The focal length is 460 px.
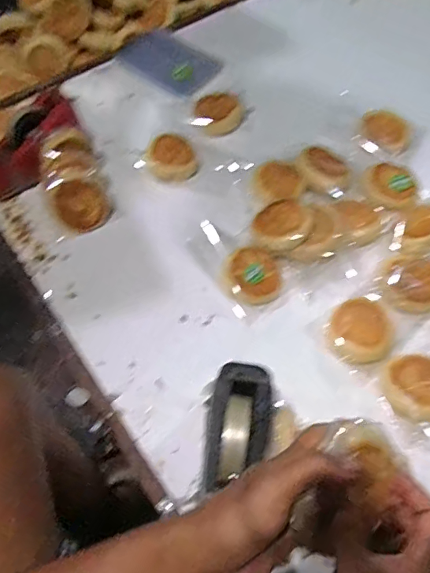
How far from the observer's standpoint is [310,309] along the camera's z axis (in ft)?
2.315

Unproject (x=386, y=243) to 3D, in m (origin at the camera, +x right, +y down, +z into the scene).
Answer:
(0.273, -0.069, 0.729)

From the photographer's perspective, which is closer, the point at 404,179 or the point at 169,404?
the point at 169,404

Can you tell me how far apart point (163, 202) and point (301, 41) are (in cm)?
52.0

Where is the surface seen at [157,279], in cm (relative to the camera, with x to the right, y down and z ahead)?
(-9.4, -1.2, 74.5)

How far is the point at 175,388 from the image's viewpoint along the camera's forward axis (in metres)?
0.655

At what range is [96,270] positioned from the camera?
75.4 centimetres

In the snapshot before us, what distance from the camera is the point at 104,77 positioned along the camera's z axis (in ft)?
3.156

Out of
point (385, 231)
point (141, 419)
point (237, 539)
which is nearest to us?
point (237, 539)

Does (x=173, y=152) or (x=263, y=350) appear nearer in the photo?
(x=263, y=350)

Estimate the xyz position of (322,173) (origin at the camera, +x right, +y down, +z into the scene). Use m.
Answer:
(0.189, -0.198, 0.802)

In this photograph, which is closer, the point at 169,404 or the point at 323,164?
the point at 169,404

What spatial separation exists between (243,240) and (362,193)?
0.744 ft

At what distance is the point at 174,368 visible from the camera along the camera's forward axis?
0.669 m

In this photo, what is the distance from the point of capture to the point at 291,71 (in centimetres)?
101.8

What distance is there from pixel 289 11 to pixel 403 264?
24.81 inches

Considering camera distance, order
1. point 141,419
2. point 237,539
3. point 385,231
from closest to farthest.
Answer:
point 237,539, point 141,419, point 385,231

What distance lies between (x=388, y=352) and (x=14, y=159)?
68.3 centimetres

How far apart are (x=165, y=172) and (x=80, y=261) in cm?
22.5

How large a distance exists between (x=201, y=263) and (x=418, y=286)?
335 millimetres

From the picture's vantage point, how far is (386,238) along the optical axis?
0.732 meters

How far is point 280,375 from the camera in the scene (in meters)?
0.694

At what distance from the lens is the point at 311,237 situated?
0.737 metres
